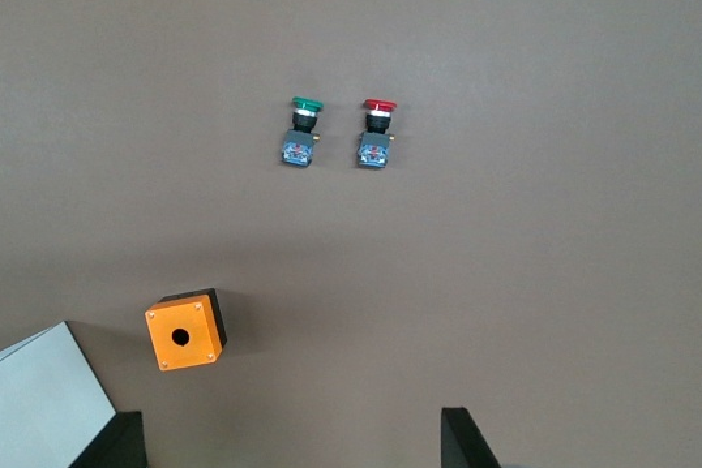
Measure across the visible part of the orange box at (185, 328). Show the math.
True size: about 8.8 cm
Endpoints: (178, 295), (194, 365)
Apparent size = sqrt((194 - 178)^2 + (365 - 295)^2) = 72 px
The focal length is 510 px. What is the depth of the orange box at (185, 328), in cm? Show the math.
Distance from the camera = focal length * true size / apparent size = 510 * 8.8 / 72 = 62.3 cm
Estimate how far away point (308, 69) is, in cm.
61.5
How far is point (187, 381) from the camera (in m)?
0.690
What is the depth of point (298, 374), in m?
0.683
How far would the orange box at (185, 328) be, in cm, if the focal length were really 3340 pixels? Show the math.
Distance from the camera = focal length * true size / apparent size = 3340 * 8.8 / 72 = 408.2 cm
